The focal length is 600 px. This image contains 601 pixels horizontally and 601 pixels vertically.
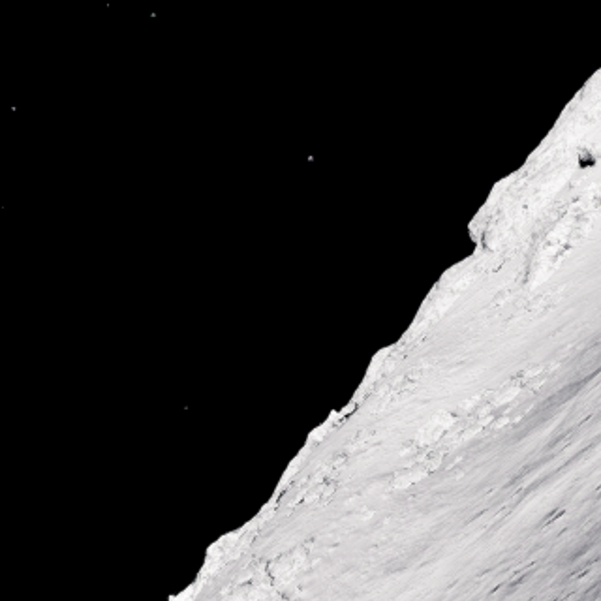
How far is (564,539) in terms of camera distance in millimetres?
16057

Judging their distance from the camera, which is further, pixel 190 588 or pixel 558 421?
pixel 190 588

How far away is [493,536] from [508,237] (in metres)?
49.6

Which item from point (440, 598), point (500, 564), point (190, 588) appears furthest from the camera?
point (190, 588)

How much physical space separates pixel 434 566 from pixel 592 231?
3520 centimetres

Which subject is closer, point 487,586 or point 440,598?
point 487,586

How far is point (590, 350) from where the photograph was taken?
3070 centimetres

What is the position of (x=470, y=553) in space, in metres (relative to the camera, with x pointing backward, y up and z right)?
(-21.04, -9.10, 6.04)

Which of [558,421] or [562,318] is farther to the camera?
[562,318]

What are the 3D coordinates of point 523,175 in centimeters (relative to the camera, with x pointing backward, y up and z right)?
(-7345, 1296, 2421)

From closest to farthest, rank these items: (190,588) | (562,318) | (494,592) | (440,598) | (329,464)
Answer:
(494,592)
(440,598)
(562,318)
(329,464)
(190,588)

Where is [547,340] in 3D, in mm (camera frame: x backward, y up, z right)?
(-37603, -2761, 14434)

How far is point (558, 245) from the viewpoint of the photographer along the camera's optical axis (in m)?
50.1

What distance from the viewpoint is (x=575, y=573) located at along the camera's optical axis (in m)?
14.0

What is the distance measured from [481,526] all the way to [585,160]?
48.4 metres

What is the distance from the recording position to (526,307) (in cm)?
4540

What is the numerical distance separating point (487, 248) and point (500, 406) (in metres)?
41.4

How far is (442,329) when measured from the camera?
5714cm

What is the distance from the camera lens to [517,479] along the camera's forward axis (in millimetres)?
23545

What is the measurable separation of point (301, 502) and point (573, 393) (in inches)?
839

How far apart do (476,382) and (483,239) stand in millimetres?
36424

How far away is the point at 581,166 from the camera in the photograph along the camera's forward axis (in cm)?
6429

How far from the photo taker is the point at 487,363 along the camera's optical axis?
137 ft
